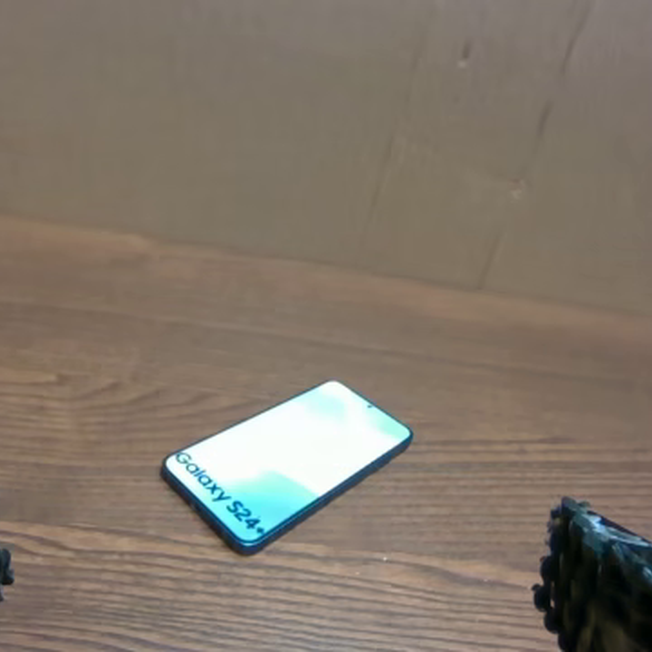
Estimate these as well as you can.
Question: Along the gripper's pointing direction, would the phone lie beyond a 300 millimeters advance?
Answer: No.

